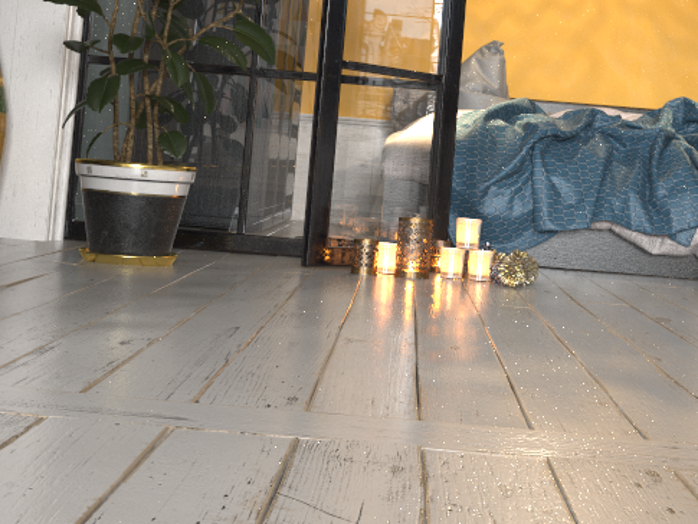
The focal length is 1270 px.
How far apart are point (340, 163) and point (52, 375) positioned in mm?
2238

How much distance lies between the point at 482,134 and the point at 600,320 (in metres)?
1.80

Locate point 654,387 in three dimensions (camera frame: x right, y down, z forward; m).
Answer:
(0.53, 0.22, 2.24)

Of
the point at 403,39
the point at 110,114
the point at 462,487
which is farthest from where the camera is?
the point at 110,114

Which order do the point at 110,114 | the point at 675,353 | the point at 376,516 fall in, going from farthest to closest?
the point at 110,114 → the point at 675,353 → the point at 376,516

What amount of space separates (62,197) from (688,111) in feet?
8.62

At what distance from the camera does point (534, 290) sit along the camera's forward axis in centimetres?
397

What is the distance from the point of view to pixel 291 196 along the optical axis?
4474mm

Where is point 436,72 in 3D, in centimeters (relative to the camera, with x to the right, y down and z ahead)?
(30, -65, 434)

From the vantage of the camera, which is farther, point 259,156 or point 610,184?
point 610,184

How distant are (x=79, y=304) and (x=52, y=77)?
5.77ft

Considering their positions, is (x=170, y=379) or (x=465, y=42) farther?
(x=465, y=42)

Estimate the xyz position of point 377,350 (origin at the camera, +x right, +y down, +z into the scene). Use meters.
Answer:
(0.06, 0.16, 2.45)

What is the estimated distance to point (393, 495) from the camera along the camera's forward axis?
139 centimetres

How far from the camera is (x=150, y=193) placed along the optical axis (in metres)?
3.72

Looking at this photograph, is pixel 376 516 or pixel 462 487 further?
pixel 462 487

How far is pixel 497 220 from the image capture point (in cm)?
482

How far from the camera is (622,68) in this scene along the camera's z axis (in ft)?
23.0

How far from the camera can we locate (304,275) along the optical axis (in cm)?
385

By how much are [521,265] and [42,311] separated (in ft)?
5.90

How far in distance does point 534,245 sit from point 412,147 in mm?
808

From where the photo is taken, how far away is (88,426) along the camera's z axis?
5.29ft

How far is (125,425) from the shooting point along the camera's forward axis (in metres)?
1.64
